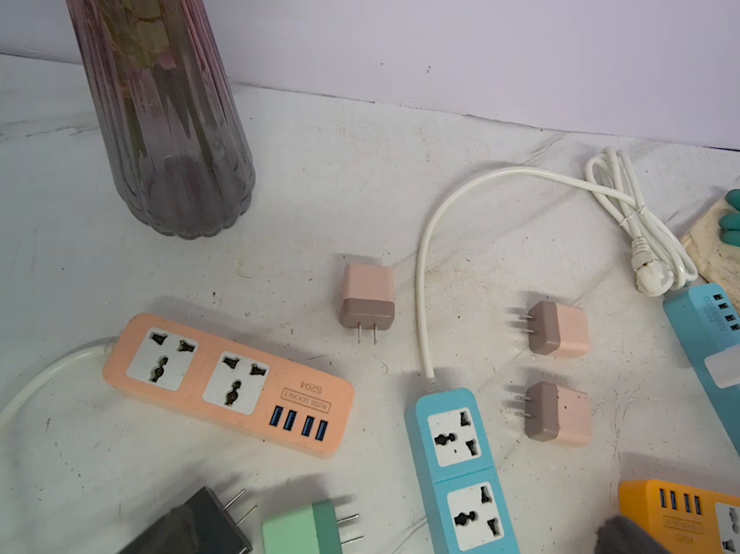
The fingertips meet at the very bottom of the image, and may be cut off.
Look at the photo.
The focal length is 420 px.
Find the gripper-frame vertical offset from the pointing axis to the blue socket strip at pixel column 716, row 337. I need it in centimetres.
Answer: 11.8 cm down
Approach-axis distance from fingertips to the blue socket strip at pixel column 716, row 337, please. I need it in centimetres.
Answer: 27.9 cm
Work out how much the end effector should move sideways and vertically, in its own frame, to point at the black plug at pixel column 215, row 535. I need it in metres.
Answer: 0.110 m left / 0.137 m down
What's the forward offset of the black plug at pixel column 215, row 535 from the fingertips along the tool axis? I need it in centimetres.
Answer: 10.0 cm
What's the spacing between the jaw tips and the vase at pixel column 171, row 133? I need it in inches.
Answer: 10.8 in
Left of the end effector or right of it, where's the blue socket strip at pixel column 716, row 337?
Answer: right
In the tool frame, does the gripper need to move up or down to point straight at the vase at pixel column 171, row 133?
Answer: up
